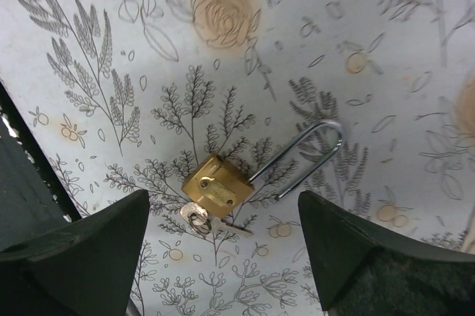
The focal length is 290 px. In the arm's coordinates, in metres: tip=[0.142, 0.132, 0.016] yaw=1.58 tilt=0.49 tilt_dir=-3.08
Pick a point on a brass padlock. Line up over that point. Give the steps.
Brass padlock: pixel (217, 187)
Going straight down, the gripper lands at: (223, 194)
Gap right in the picture ~ -0.004 m
Gap up in the picture ~ 0.004 m
Picture right, in the arm's axes = (cos(yaw), sin(yaw)) = (cos(1.58), sin(1.58)) = (-0.009, 1.000)
Picture up, in the arm's axes = (-sin(yaw), cos(yaw)) = (-1.000, -0.009)
Move = gap right * picture right + gap up * picture up = -0.004 * (-0.009, 1.000) + 0.004 * (-1.000, -0.009) = (-0.004, -0.004) m
Target = tip + move = (0.142, 0.132) + (-0.004, -0.004) = (0.138, 0.128) m
Distance to move = sqrt((-0.004)**2 + (-0.004)**2) = 0.006 m
Already lined up (within 0.02 m)? 0.006 < 0.02, so yes
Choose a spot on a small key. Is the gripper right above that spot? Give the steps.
Small key: pixel (219, 225)
Going straight down, the gripper lands at: (223, 194)
Gap right in the picture ~ -0.003 m
Gap up in the picture ~ -0.027 m
Picture right, in the arm's axes = (cos(yaw), sin(yaw)) = (cos(1.58), sin(1.58)) = (-0.009, 1.000)
Picture up, in the arm's axes = (-sin(yaw), cos(yaw)) = (-1.000, -0.009)
Move = gap right * picture right + gap up * picture up = -0.003 * (-0.009, 1.000) + (-0.027) * (-1.000, -0.009) = (0.027, -0.003) m
Target = tip + move = (0.142, 0.132) + (0.027, -0.003) = (0.169, 0.129) m
Distance to move = sqrt(0.027**2 + (-0.003)**2) = 0.027 m
Lined up (within 0.02 m)? 0.027 >= 0.02, so no
